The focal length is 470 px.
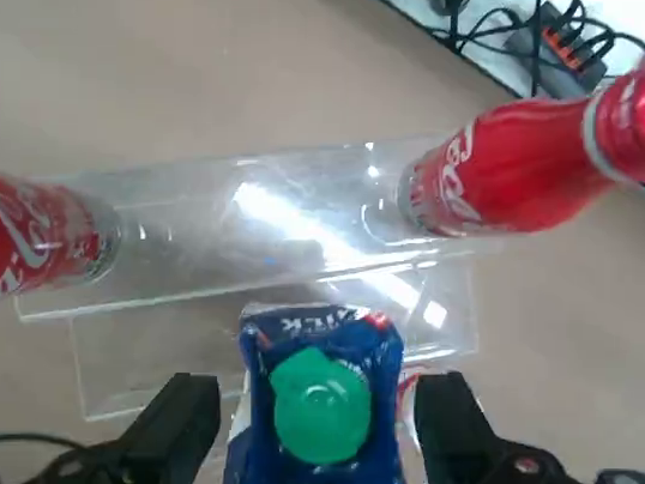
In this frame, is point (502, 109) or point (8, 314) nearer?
point (502, 109)

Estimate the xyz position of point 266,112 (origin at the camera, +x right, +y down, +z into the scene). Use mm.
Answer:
(-50, -118, 424)

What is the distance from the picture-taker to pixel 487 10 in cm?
43.7

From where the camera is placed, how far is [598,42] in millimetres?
426

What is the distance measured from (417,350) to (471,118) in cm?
22.8

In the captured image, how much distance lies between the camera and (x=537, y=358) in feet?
1.469

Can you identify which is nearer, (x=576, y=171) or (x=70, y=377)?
(x=576, y=171)

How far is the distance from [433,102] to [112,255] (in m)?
0.318

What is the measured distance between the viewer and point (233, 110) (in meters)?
0.421

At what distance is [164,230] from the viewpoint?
0.268 meters

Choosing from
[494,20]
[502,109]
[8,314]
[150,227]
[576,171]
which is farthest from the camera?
[494,20]

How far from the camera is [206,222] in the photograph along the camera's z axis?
0.888 feet

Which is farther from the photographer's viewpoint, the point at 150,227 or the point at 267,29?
the point at 267,29

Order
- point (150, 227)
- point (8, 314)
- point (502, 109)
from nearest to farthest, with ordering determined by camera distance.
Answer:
point (502, 109), point (150, 227), point (8, 314)

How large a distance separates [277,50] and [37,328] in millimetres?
321

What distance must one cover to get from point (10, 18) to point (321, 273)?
35.8cm

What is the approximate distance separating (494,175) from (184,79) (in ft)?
1.113

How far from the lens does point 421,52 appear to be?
43.6 cm

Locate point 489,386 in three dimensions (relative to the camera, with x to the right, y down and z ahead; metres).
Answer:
(0.164, 0.142, 0.443)

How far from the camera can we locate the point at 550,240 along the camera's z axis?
0.449 meters

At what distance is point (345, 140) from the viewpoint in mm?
430

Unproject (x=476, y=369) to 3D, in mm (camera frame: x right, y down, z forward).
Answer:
(150, 125, 442)

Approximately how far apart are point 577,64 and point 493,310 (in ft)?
0.822
